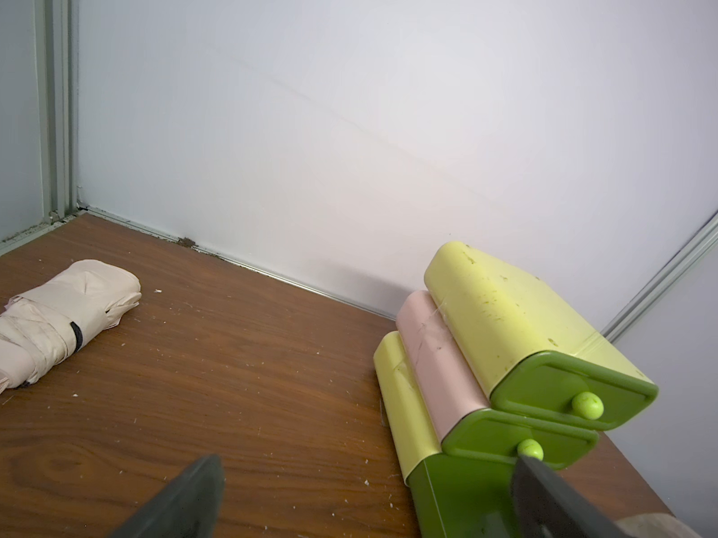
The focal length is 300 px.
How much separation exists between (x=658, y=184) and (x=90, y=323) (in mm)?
946

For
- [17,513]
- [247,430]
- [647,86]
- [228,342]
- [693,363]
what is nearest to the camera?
[17,513]

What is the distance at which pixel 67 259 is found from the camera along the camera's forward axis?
393 mm

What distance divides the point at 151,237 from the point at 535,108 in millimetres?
675

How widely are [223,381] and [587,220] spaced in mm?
729

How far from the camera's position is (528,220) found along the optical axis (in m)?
0.625

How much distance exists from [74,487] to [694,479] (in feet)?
3.093

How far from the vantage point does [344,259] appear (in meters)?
0.626

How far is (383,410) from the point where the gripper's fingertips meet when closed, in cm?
34.9

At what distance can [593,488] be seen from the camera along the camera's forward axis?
0.477 m

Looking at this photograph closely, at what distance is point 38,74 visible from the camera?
0.412 m

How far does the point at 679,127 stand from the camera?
0.571 m

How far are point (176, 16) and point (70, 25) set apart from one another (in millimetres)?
134

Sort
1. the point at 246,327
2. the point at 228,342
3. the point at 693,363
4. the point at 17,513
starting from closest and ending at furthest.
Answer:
the point at 17,513 → the point at 228,342 → the point at 246,327 → the point at 693,363

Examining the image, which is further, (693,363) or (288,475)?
(693,363)

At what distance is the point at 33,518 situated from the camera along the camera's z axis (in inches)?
7.41

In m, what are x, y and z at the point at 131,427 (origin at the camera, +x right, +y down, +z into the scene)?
(-0.203, 0.132, 0.260)

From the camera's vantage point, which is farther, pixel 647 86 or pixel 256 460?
pixel 647 86

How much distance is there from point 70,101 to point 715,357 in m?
1.203

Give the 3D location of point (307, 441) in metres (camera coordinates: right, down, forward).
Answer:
(-0.058, 0.180, 0.324)

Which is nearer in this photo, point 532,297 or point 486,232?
point 532,297

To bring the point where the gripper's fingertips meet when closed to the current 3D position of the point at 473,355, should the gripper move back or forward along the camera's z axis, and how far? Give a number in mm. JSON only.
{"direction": "forward", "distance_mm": 197}

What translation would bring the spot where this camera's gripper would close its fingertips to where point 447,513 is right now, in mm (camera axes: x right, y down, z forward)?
(81, 153, 171)

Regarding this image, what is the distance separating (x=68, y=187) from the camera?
1.607ft

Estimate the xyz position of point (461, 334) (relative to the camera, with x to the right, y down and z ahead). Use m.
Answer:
(0.107, 0.065, 0.310)

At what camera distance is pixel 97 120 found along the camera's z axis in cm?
48.5

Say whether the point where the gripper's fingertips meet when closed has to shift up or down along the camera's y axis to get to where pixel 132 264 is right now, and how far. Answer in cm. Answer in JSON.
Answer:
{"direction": "up", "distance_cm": 6.2}
